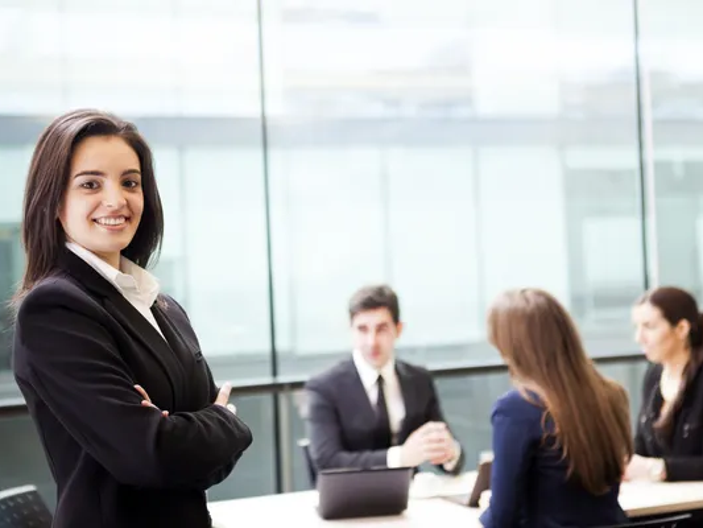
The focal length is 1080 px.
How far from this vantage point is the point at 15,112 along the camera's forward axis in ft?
16.9

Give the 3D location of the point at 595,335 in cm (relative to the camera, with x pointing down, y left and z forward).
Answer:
(43, -146, 647)

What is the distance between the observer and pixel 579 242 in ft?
21.4

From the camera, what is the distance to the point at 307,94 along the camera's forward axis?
228 inches

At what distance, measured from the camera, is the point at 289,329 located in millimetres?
5774

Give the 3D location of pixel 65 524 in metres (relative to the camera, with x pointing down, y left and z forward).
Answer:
(0.48, 0.53, 2.01)

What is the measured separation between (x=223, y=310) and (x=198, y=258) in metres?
0.31

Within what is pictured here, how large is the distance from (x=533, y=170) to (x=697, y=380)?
216cm

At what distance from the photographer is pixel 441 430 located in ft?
14.0

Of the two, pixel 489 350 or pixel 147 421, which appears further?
pixel 489 350

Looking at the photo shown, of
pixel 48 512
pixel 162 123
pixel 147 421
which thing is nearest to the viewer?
pixel 147 421

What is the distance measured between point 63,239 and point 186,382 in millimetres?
382

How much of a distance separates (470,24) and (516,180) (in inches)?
37.1

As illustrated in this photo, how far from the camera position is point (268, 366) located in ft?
18.6

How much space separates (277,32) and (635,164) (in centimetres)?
240

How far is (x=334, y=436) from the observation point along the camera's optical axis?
4.54 metres

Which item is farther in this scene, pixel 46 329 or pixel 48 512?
pixel 48 512

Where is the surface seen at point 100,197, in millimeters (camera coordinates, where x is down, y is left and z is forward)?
(-133, 500, 2163)

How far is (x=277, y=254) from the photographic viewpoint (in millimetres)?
5752

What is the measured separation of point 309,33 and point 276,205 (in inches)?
36.9

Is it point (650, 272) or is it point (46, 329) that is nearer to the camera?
point (46, 329)

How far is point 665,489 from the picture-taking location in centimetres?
411

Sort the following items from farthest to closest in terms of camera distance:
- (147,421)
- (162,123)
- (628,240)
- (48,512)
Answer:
(628,240), (162,123), (48,512), (147,421)
